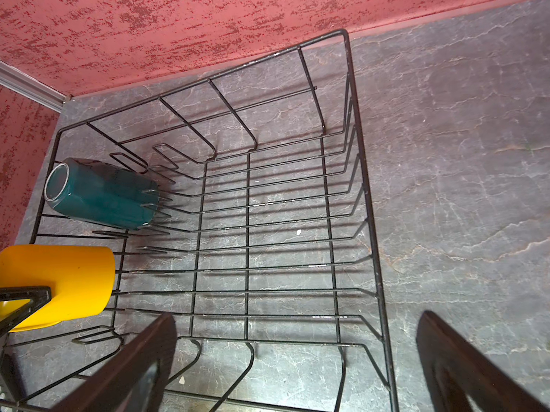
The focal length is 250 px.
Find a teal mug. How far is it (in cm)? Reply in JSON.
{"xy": [95, 191], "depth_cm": 31.2}
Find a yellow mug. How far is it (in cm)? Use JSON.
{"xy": [77, 270], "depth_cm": 28.6}
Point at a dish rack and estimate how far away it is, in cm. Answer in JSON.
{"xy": [254, 254], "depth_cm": 34.2}
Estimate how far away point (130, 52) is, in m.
0.49
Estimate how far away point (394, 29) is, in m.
0.36
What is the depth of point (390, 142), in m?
0.32
